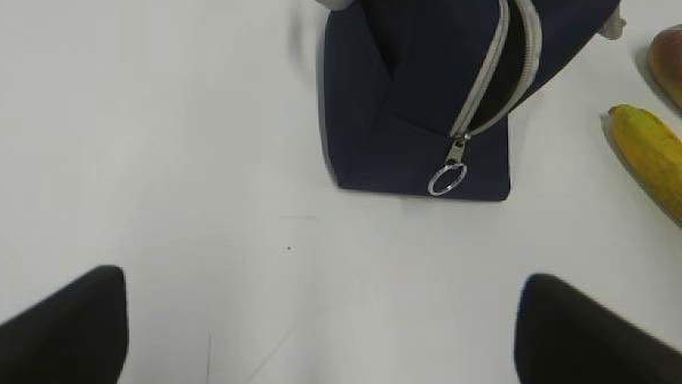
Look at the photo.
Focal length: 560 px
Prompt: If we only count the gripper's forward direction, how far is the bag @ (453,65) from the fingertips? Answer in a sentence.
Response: Depth-wise, along the approach, the bag @ (453,65) lies in front of the fingers by 21.9 cm.

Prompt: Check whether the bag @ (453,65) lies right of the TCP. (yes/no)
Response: Yes

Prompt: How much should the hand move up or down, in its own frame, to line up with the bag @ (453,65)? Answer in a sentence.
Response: In the gripper's frame, the bag @ (453,65)'s up/down displacement from the approach line is 1.4 cm up.

